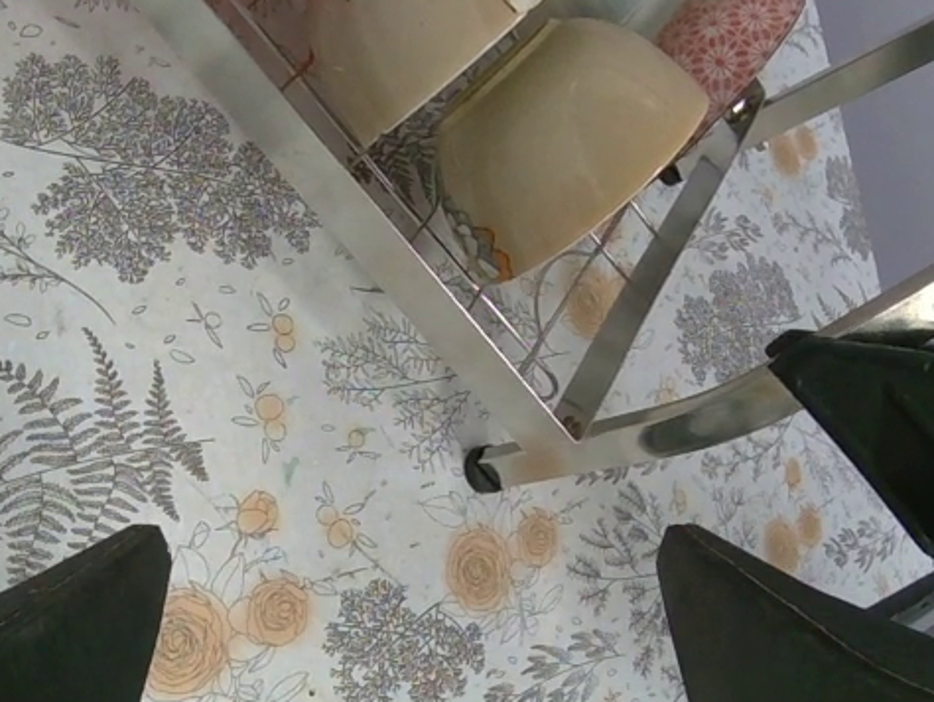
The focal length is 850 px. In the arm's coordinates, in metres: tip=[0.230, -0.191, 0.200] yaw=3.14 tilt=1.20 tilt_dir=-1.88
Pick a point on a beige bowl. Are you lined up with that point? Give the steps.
Beige bowl: at (562, 135)
Where the gripper would land, going straight down: (96, 572)
Gap right in the image: about 0.112 m
Gap up in the image: about 0.152 m
Image right, in the arm's axes = (cos(yaw), sin(yaw)) = (cos(3.14), sin(3.14)) = (-1.000, 0.002)
Image up, in the arm's axes = (-sin(yaw), cos(yaw)) = (-0.002, -1.000)
Move = gap right * image right + gap up * image up = 0.112 * (-1.000, 0.002) + 0.152 * (-0.002, -1.000) = (-0.112, -0.152) m
Goal = tip + move = (0.230, -0.191) + (-0.112, -0.152) = (0.118, -0.343) m
Length of the move = sqrt((-0.112)^2 + (-0.152)^2) = 0.189 m
Lined up (within 0.02 m)? 0.189 >= 0.02, so no
